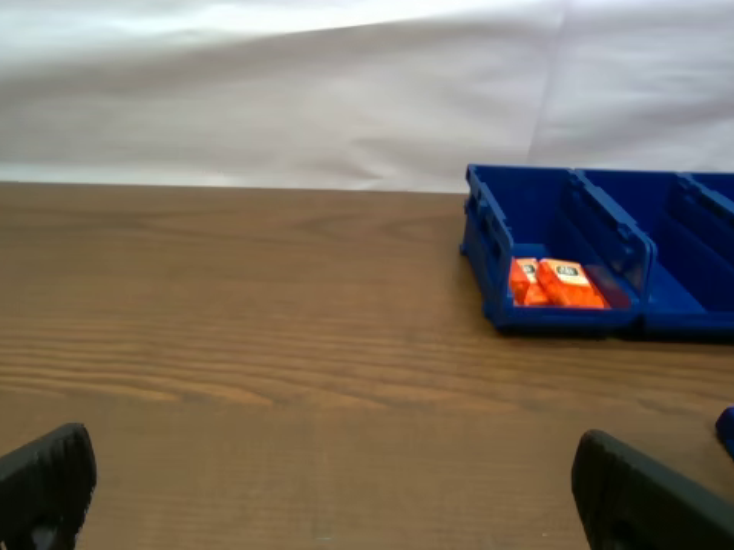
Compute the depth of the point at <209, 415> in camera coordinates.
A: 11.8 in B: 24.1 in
A
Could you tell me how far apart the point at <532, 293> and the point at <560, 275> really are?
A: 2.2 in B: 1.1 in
B
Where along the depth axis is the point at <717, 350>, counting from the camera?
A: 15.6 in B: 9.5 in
A
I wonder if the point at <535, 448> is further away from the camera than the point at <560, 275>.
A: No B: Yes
A
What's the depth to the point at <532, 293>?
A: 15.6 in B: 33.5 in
A
